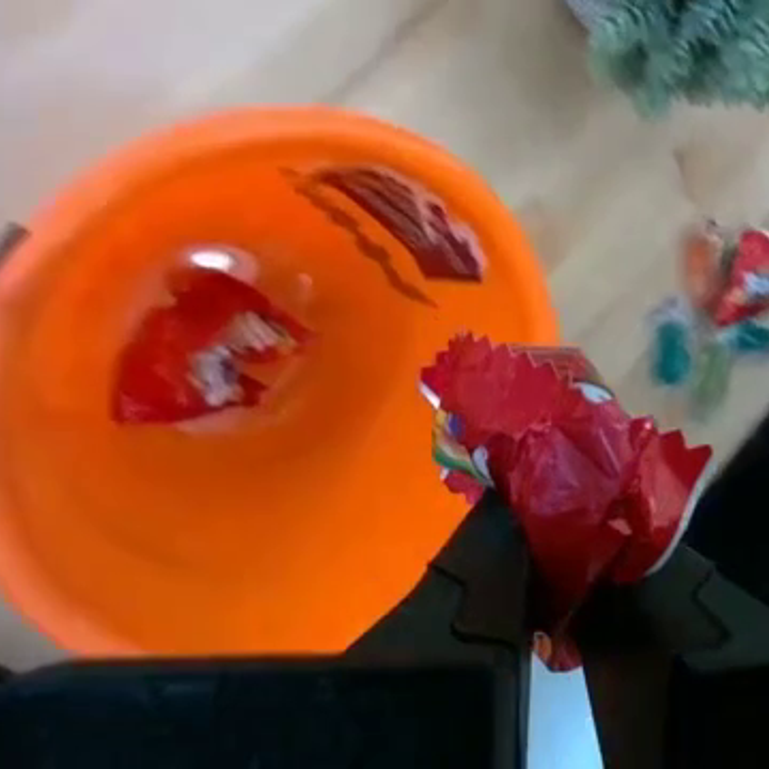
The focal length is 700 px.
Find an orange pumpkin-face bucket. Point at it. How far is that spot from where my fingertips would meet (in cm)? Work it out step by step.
Where the fingertips would meet: at (553, 512), depth ≈ 11.0 cm
Orange pumpkin-face bucket: at (229, 535), depth ≈ 25.9 cm
Ahead = object depth − fingertip depth = 25.9 − 11.0 = 14.9 cm
Right of the fingertips ≈ -10.7 cm
Down from the fingertips ≈ 3.5 cm
Distance = √(ahead² + right² + down²) = √(14.9² + (-10.7)² + 3.5²) = 18.7 cm
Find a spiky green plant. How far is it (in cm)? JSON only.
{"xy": [703, 52], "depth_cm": 27.2}
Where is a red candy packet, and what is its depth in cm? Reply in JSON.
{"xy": [594, 477], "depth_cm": 8.5}
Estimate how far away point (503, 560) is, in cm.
7.7
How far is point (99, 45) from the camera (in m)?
0.25
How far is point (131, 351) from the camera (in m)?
0.27
